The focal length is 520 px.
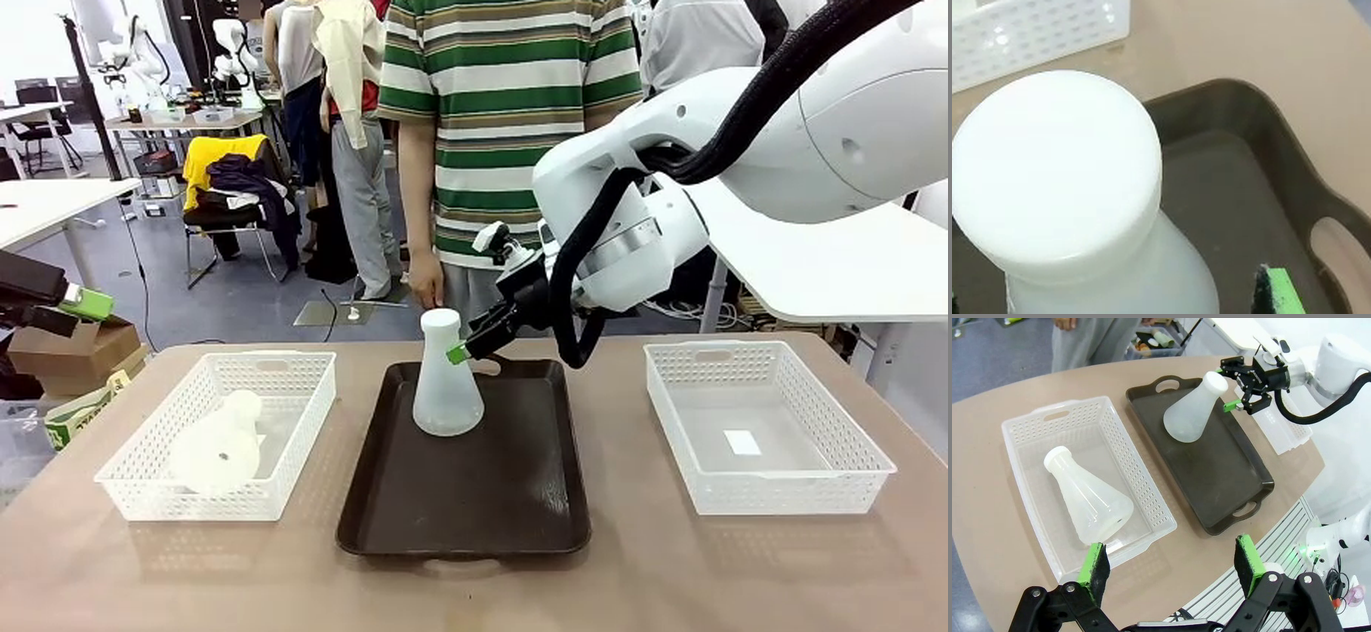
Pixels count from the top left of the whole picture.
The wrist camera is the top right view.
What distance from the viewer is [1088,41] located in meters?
0.356

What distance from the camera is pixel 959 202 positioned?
0.110 meters

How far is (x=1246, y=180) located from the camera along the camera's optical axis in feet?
1.008

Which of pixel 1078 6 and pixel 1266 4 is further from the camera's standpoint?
pixel 1266 4

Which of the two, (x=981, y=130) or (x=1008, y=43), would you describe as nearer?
(x=981, y=130)

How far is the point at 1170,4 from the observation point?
0.384 metres

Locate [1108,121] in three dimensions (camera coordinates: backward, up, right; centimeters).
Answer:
(-11.9, 0.8, -1.2)

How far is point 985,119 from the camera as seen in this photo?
0.121m

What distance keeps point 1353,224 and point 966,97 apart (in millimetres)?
263

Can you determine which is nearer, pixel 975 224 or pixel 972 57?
pixel 975 224

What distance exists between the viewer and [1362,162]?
0.314m

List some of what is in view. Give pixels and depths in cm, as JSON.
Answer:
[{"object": "flask", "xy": [1084, 232], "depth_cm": 10.6}]

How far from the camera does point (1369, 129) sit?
326mm

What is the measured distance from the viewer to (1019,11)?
299 millimetres

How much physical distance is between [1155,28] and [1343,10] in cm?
14.8

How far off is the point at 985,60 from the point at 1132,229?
0.849ft

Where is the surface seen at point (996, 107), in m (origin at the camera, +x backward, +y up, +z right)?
(-0.123, 0.012, -0.040)

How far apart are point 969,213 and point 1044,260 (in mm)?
20
